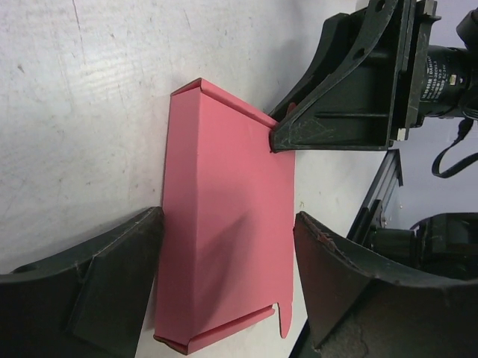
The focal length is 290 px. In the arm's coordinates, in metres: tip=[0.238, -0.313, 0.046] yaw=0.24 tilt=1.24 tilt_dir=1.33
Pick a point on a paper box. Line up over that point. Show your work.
Paper box: at (226, 266)
Spot straight below the gripper: (218, 215)
Gap right in the picture ≈ 0.008 m
Gap up in the picture ≈ -0.028 m
Picture right, in the arm's axes = (cos(yaw), sin(yaw)) = (cos(0.24), sin(0.24)) = (0.971, 0.238)
Picture up, in the arm's axes = (-sin(yaw), cos(yaw)) = (-0.238, 0.971)
Move = gap right × picture right + gap up × picture up = 0.008 × (0.971, 0.238) + (-0.028) × (-0.238, 0.971) = (0.014, -0.025) m
Target = tip + move = (0.238, -0.313) + (0.014, -0.025) = (0.252, -0.338) m
Distance to move = √(0.014² + (-0.025)²) = 0.029 m
Lined up before moving (within 0.02 m)? 0.029 ≥ 0.02, so no
